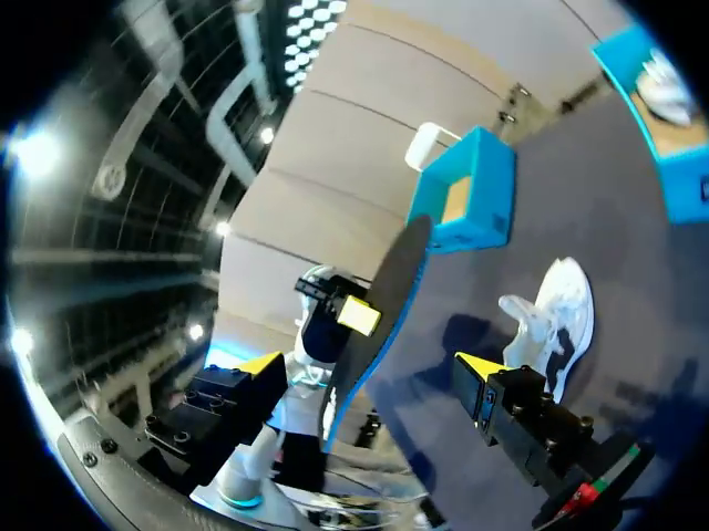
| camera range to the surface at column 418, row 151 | 5.5 feet. |
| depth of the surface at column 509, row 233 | 1.6 feet. |
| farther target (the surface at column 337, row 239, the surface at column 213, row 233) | The surface at column 213, row 233. |
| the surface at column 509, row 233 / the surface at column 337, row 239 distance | 4.6 feet. |
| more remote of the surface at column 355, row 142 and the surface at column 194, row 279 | The surface at column 194, row 279. |
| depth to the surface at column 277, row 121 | 15.1 feet. |
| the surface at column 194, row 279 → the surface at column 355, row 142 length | 18.4 feet. |
